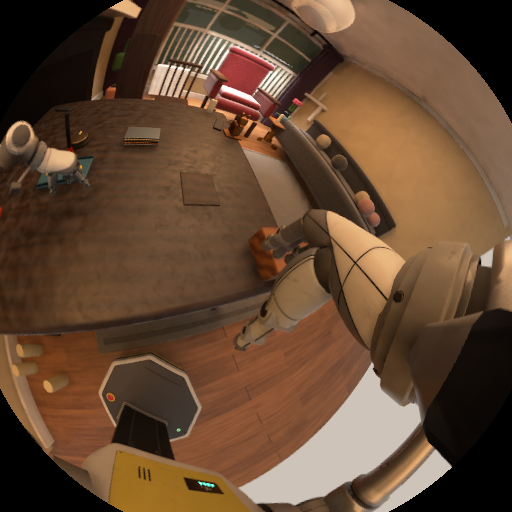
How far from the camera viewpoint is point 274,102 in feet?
6.697

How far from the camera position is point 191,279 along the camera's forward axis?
424 mm

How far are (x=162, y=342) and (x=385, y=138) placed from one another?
3939 millimetres

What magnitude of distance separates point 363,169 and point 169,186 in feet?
10.429

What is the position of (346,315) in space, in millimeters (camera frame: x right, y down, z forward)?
(37, 24, 61)

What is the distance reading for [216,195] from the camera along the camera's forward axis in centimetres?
57.9

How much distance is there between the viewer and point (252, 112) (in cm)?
218.2

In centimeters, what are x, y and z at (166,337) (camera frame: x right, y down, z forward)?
(-57.2, 52.1, 92.5)

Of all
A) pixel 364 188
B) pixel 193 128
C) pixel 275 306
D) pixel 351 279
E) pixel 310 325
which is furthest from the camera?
pixel 364 188

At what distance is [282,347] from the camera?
1365mm

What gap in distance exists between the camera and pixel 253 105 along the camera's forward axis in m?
2.105

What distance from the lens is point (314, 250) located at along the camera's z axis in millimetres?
88

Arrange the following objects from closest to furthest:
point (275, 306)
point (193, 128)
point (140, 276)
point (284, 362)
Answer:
point (275, 306), point (140, 276), point (193, 128), point (284, 362)

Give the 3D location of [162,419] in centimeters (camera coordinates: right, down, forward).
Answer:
(-47.7, 83.4, 50.9)

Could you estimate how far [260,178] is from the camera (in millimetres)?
2216

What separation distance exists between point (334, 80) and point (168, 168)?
452.1 centimetres

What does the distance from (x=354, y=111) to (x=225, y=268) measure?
387.5 cm

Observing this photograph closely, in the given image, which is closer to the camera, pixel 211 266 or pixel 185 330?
pixel 211 266

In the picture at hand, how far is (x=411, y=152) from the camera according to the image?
161.4 cm

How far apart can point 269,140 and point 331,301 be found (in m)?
3.072

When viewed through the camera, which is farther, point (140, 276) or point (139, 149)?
point (139, 149)

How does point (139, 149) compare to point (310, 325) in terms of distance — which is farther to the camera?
point (310, 325)

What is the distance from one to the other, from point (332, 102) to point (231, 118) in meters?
2.242
